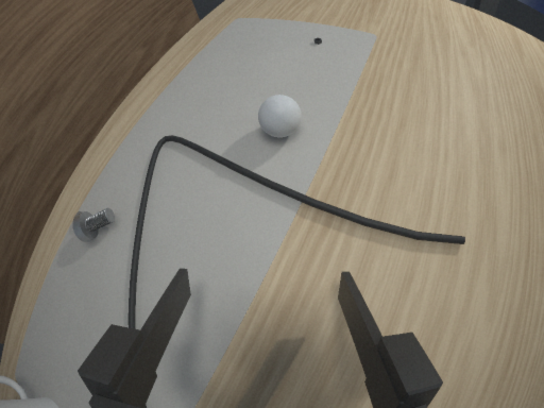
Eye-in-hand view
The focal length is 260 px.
What's the camera depth reading for the bolt seen at (91, 223)? Tell me briefly.
Roughly 22.4 cm from the viewpoint.
Does the ball seen at (279, 116) sit beyond the 40 cm mark from the camera? (yes/no)
no
distance the ball seen at (279, 116) and the bolt seen at (91, 223)
Tell me briefly.
Roughly 21.0 cm in a straight line.
For this image, determine the depth of the spot at pixel (342, 124). Tell me briefly.
Around 24.4 cm.
